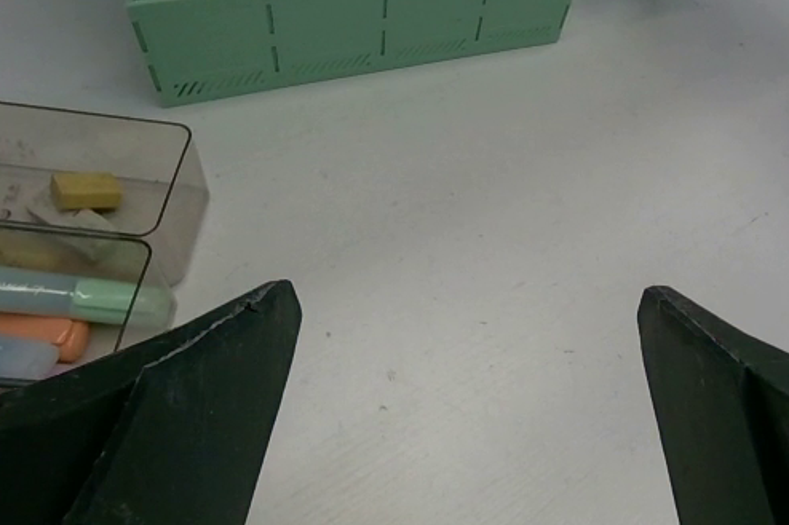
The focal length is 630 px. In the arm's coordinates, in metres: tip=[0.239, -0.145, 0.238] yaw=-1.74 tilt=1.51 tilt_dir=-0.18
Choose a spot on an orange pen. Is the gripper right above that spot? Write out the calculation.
Orange pen: at (37, 337)
Going straight down, the gripper lands at: (399, 503)
Gap right in the picture ≈ -0.195 m
Gap up in the picture ≈ 0.066 m
Picture right, in the arm's axes = (cos(yaw), sin(yaw)) = (cos(-1.74), sin(-1.74)) = (-0.168, -0.986)
Picture up, in the arm's axes = (-sin(yaw), cos(yaw)) = (0.986, -0.168)
Move = gap right × picture right + gap up × picture up = -0.195 × (-0.168, -0.986) + 0.066 × (0.986, -0.168) = (0.098, 0.181) m
Target = tip + move = (0.239, -0.145) + (0.098, 0.181) = (0.337, 0.036) m
Distance to move = √(0.098² + 0.181²) = 0.206 m
Lined up (within 0.02 m)? 0.206 ≥ 0.02, so no
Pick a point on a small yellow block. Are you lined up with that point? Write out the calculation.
Small yellow block: at (85, 190)
Going straight down, the gripper lands at: (399, 503)
Gap right in the picture ≈ -0.205 m
Gap up in the picture ≈ 0.161 m
Picture right, in the arm's axes = (cos(yaw), sin(yaw)) = (cos(-1.74), sin(-1.74)) = (-0.168, -0.986)
Picture up, in the arm's axes = (-sin(yaw), cos(yaw)) = (0.986, -0.168)
Move = gap right × picture right + gap up × picture up = -0.205 × (-0.168, -0.986) + 0.161 × (0.986, -0.168) = (0.193, 0.175) m
Target = tip + move = (0.239, -0.145) + (0.193, 0.175) = (0.432, 0.030) m
Distance to move = √(0.193² + 0.175²) = 0.261 m
Lined up (within 0.02 m)? 0.261 ≥ 0.02, so no
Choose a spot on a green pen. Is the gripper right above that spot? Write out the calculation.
Green pen: at (85, 299)
Going straight down, the gripper lands at: (399, 503)
Gap right in the picture ≈ -0.177 m
Gap up in the picture ≈ 0.086 m
Picture right, in the arm's axes = (cos(yaw), sin(yaw)) = (cos(-1.74), sin(-1.74)) = (-0.168, -0.986)
Picture up, in the arm's axes = (-sin(yaw), cos(yaw)) = (0.986, -0.168)
Move = gap right × picture right + gap up × picture up = -0.177 × (-0.168, -0.986) + 0.086 × (0.986, -0.168) = (0.115, 0.160) m
Target = tip + move = (0.239, -0.145) + (0.115, 0.160) = (0.354, 0.015) m
Distance to move = √(0.115² + 0.160²) = 0.197 m
Lined up (within 0.02 m)? 0.197 ≥ 0.02, so no
